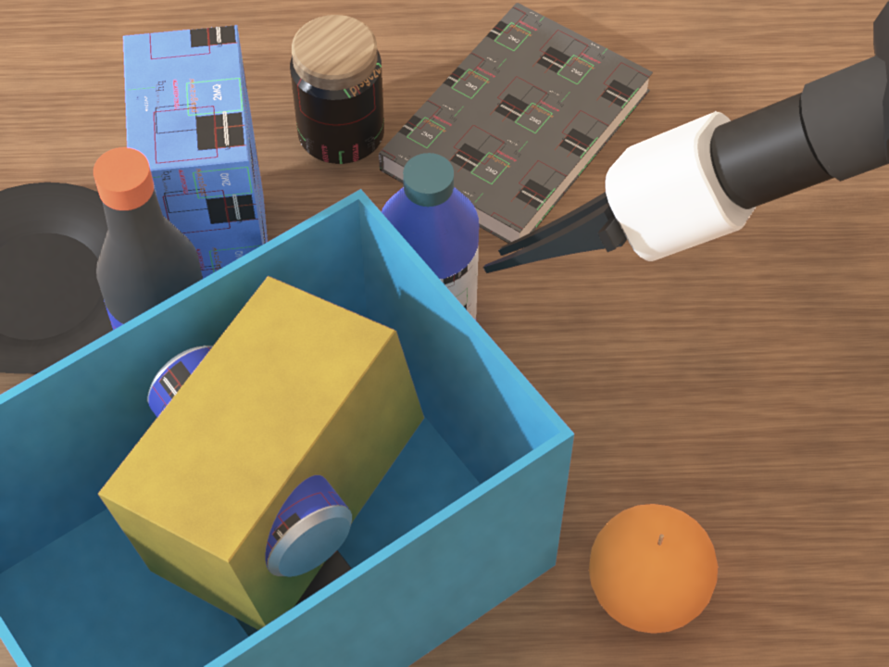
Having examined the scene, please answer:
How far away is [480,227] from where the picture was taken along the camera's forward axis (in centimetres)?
114.8

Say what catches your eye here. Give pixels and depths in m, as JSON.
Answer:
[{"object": "box", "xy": [261, 443], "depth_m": 0.863}, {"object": "book", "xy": [521, 119], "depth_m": 1.173}]

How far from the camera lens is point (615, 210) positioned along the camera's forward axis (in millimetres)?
905

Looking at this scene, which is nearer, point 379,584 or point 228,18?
point 379,584

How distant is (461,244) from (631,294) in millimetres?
175

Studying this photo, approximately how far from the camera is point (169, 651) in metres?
0.979

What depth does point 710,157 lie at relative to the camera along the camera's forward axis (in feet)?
2.907

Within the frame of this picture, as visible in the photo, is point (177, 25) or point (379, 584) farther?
point (177, 25)

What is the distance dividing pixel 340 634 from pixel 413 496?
0.179 metres

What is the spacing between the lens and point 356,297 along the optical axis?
3.386ft

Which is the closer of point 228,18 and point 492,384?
point 492,384

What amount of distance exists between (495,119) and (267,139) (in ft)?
0.548

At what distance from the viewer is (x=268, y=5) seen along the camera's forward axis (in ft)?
4.130

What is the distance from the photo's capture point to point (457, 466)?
1.045m

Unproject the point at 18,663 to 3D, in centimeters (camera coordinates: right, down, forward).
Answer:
(-20.8, 16.1, 80.1)

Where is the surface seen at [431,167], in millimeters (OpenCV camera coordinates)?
(-7, -98, 967)

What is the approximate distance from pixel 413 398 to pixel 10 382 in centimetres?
30.2

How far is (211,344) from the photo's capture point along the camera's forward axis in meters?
0.965
